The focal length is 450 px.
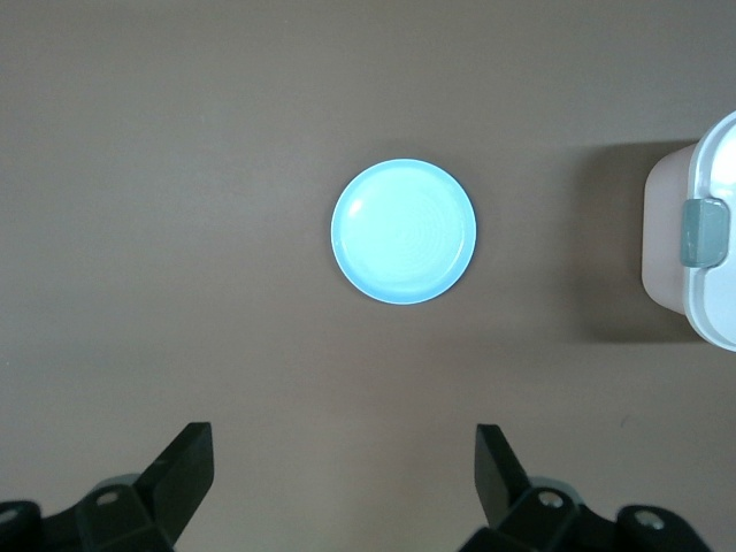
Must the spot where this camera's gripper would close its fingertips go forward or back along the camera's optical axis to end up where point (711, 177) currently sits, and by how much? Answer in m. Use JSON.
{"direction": "forward", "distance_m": 0.250}

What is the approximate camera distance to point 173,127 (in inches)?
23.33

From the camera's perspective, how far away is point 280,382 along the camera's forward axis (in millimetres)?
626

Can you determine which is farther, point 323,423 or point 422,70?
point 323,423

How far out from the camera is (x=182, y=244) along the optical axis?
2.004 ft

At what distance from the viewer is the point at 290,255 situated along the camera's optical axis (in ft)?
1.980

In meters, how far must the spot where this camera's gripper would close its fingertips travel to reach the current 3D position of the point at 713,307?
0.432

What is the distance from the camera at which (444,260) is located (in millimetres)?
584

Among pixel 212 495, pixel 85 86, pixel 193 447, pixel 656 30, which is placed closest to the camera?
pixel 193 447

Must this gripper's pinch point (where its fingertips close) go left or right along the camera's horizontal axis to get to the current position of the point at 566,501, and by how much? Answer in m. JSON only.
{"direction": "right", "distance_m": 0.056}

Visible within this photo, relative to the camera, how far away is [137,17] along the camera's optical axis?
579 mm

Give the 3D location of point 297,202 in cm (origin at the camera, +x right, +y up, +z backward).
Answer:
(-9.9, 10.4, -59.4)

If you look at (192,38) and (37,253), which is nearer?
(192,38)

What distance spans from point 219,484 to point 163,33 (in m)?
0.629

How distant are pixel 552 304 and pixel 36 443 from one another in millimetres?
774

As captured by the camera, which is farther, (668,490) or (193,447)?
(668,490)

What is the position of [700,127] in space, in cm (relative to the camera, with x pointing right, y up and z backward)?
(41.1, 19.2, -55.2)

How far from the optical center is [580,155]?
56.5 centimetres

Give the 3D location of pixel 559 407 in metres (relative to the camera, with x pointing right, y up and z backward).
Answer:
(0.257, -0.173, -0.606)

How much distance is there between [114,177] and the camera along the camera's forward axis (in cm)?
60.5

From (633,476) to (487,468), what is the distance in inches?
24.16

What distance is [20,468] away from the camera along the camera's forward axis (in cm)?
66.7

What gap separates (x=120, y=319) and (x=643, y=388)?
0.730 metres

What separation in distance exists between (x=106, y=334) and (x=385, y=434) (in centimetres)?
42.3

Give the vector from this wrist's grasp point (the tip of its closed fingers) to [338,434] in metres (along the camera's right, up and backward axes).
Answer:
(-0.036, -0.154, -0.465)

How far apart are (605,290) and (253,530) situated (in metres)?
0.606

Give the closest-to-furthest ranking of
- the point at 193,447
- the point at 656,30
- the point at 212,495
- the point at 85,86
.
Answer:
the point at 193,447, the point at 656,30, the point at 85,86, the point at 212,495
